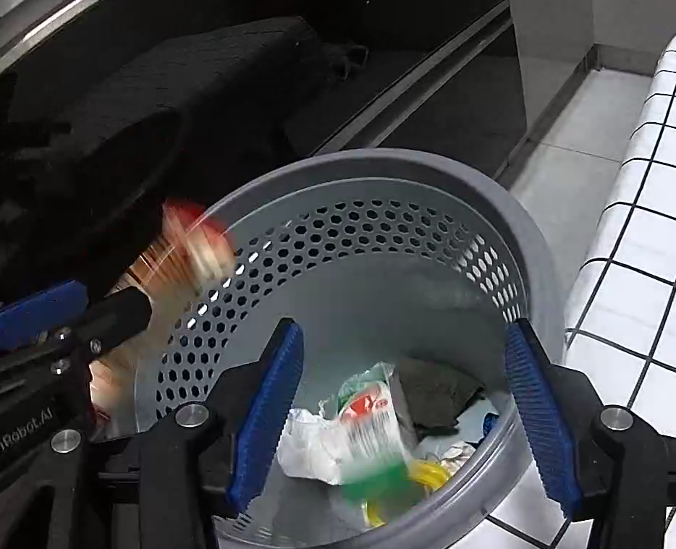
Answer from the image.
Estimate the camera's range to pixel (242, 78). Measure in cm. Roughly 36.8 cm
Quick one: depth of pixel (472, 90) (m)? Roughly 0.624 m
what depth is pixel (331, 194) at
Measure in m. Roughly 0.322 m
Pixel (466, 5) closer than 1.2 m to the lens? Yes
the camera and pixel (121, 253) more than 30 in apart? No
